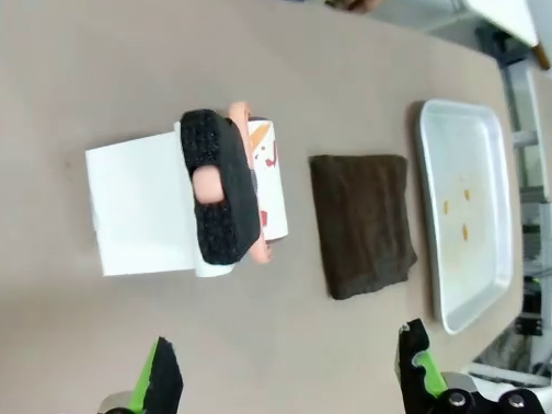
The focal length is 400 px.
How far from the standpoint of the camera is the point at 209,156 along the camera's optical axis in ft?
0.64

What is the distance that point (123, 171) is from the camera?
0.937 feet

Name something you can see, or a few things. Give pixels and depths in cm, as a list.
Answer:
- white stand (136,219): 28.5 cm
- lint roller (219,202): 19.8 cm

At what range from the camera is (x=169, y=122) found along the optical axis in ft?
1.11

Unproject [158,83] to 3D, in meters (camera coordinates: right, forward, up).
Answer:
(-0.104, 0.333, 0.111)

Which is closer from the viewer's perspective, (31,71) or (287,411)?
(31,71)

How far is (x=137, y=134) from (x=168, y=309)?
0.15 metres

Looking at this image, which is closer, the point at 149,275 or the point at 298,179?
the point at 149,275

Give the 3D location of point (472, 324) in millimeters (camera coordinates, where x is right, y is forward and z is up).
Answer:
(370, 660, -217)

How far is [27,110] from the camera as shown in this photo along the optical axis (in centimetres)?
26.5

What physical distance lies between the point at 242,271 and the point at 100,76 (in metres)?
0.22

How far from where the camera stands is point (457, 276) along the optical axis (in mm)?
614

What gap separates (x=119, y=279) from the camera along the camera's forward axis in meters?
0.31

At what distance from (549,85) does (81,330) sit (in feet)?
7.78

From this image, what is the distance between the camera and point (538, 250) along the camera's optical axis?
1729 millimetres

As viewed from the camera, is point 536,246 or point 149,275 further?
point 536,246

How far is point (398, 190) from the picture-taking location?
0.51m

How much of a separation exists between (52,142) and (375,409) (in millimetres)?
506
